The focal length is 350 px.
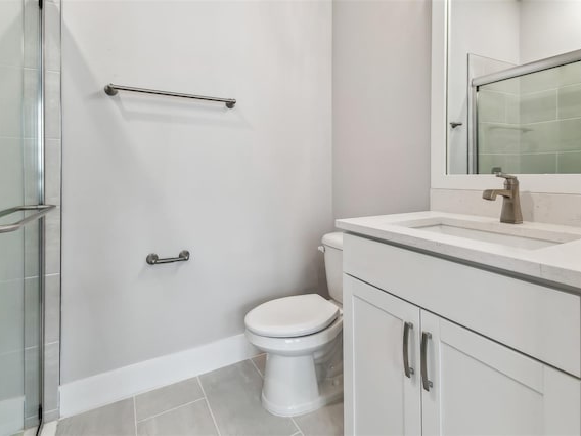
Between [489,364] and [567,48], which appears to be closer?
[489,364]

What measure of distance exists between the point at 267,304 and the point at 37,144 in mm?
1195

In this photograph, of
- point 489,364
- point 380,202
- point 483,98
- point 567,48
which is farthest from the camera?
point 380,202

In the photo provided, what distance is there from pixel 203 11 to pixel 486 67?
1327mm

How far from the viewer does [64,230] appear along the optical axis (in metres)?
1.48

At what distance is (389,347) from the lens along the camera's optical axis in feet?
3.31

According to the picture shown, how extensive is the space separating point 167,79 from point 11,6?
2.03ft

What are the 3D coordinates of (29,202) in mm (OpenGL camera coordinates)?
(-976, 59, -1286)

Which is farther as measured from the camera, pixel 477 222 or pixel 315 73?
pixel 315 73

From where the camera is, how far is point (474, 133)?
4.58ft

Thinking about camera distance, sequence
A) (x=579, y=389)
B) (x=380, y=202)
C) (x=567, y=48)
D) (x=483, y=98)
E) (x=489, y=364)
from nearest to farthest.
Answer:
(x=579, y=389)
(x=489, y=364)
(x=567, y=48)
(x=483, y=98)
(x=380, y=202)

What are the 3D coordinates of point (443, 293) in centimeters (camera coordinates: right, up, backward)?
(37, -18, -84)

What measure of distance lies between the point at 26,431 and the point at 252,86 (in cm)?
181

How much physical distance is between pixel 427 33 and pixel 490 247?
3.83 ft

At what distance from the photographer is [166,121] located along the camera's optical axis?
167 cm

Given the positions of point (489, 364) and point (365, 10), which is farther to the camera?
point (365, 10)

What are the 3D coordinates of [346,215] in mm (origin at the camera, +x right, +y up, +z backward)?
(332, 15, -2087)

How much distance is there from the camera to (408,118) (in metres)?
1.63

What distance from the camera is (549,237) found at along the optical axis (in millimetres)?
1012

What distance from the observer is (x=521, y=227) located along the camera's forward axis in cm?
109

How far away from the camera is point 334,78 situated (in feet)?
7.01

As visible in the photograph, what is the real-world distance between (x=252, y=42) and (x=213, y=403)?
6.00 feet

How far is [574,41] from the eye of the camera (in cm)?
109
